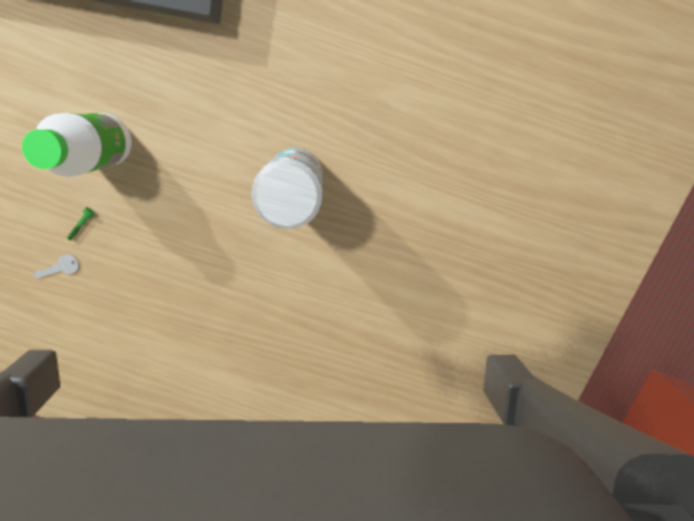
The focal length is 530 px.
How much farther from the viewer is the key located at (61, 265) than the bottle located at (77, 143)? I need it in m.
0.126 m
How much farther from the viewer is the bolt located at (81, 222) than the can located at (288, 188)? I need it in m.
0.125 m
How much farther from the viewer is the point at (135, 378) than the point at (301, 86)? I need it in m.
0.076 m
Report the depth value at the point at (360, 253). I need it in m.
0.549 m
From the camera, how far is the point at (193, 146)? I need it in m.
0.512 m
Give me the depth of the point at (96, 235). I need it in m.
0.532 m
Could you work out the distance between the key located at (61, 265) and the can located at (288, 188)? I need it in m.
0.297 m
